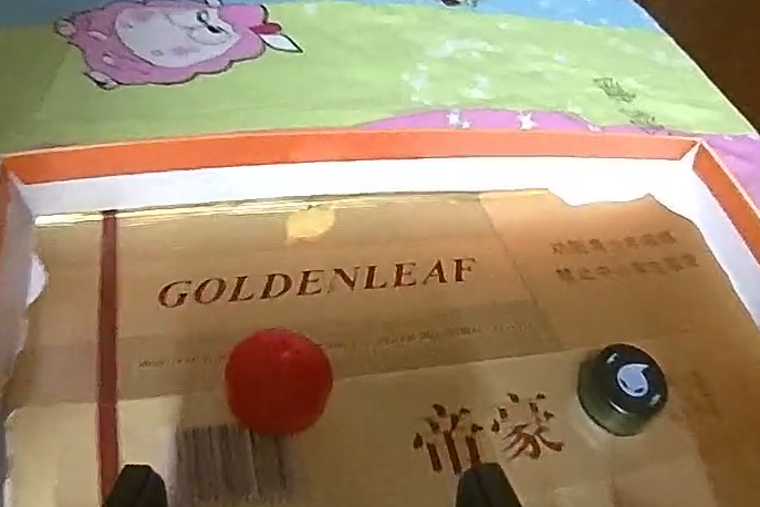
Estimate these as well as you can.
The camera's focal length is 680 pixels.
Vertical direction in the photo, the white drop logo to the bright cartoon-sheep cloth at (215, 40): up.
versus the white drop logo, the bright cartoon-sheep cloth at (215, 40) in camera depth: farther
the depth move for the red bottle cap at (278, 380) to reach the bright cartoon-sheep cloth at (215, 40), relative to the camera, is farther
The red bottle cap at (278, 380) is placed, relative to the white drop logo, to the left in this shot.
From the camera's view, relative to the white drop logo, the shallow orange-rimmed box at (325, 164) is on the left.
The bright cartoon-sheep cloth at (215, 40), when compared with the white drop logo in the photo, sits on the left.
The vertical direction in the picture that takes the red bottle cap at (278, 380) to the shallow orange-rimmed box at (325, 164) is up.
